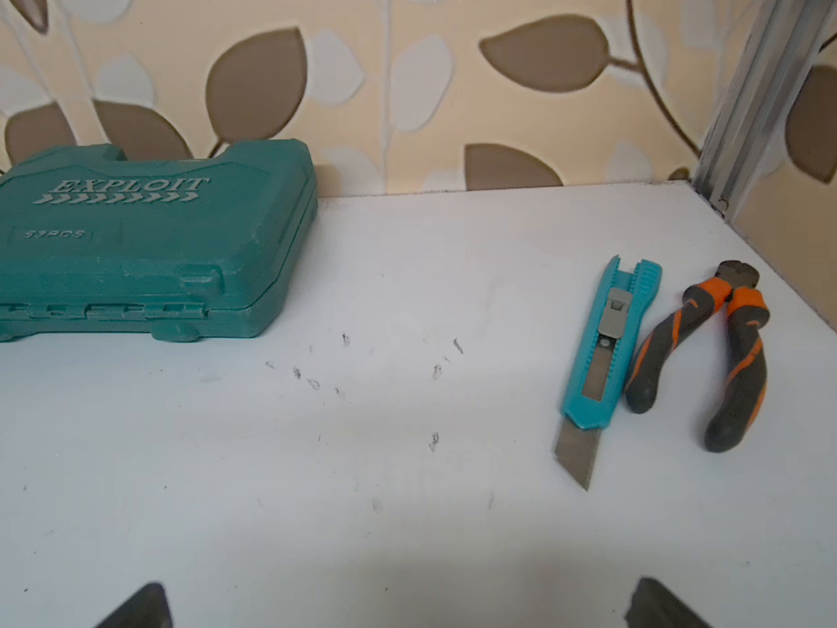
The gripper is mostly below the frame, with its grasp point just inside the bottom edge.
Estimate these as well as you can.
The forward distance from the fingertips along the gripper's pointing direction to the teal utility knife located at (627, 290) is 220 millimeters.
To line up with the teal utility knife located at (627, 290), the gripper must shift right.
